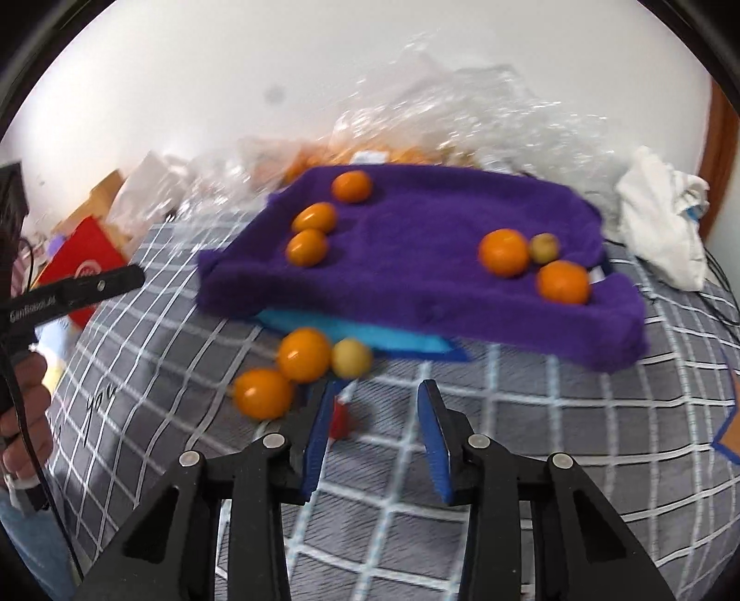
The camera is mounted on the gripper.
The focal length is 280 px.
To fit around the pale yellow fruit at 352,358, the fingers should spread 0.025m.
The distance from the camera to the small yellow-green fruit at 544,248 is 0.201m.
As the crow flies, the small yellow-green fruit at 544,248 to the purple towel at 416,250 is 0.111m.
